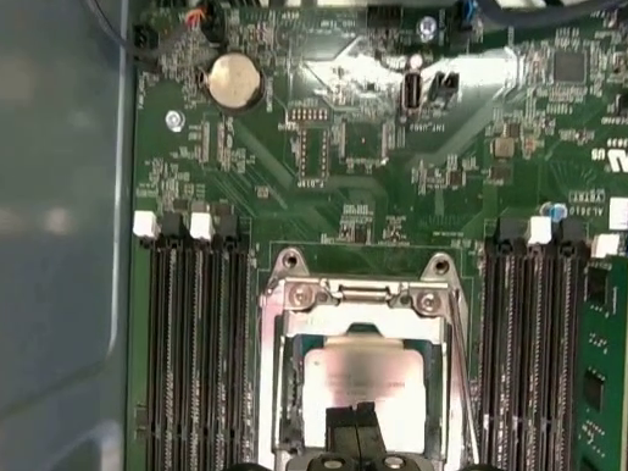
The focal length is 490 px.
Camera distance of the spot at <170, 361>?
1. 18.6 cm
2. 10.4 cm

1.

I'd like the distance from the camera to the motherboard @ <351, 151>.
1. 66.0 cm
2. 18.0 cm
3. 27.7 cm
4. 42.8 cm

2.

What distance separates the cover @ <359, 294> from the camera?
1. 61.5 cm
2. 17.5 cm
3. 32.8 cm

2.

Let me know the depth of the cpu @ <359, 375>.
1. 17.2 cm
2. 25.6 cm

1.

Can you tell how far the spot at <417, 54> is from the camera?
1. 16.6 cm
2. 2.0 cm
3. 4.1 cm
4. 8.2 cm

1.

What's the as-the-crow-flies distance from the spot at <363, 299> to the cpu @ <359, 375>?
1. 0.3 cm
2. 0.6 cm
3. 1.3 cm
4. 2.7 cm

4.

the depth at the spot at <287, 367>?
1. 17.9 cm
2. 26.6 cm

1.

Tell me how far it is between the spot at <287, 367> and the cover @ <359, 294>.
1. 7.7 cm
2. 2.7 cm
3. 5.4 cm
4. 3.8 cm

4.

